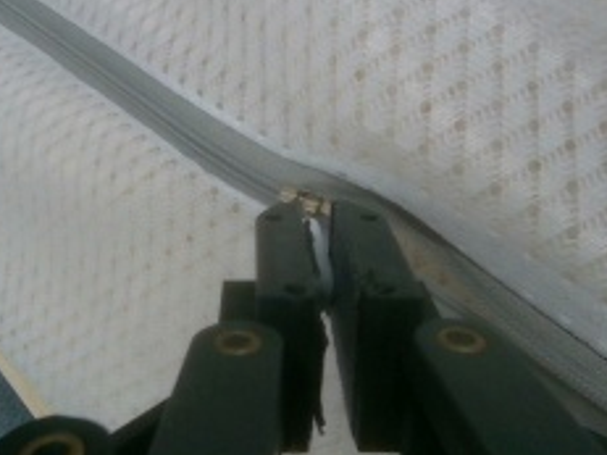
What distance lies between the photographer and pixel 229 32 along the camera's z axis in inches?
6.65

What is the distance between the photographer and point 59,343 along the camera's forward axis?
0.552ft

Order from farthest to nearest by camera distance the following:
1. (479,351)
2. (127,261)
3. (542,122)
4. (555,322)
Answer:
(127,261), (542,122), (555,322), (479,351)

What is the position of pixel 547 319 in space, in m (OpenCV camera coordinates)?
(0.049, 0.018, 0.119)

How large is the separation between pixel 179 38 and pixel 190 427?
5.69 inches

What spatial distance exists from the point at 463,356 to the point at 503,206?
7.5 centimetres

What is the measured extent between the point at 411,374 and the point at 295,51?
0.110m

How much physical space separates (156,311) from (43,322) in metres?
0.039

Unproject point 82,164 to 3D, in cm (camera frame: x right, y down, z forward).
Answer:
(-6.8, -1.9, 17.0)

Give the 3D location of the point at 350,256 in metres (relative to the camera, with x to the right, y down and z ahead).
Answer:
(0.007, 0.004, 0.089)

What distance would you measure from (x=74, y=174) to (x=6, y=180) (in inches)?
1.07

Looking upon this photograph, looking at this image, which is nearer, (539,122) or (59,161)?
(539,122)

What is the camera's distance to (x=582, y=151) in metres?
0.136

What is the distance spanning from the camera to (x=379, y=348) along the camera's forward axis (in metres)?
0.080

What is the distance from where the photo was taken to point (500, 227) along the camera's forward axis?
128mm

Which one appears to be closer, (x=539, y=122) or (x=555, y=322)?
(x=555, y=322)

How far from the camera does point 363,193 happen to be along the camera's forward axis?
0.146 metres

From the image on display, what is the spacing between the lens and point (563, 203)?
0.440 feet

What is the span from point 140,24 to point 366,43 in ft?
0.253

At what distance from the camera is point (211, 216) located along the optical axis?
0.160 metres

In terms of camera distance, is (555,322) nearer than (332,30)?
Yes

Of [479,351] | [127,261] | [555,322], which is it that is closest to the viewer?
[479,351]

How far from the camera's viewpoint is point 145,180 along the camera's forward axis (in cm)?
16.6
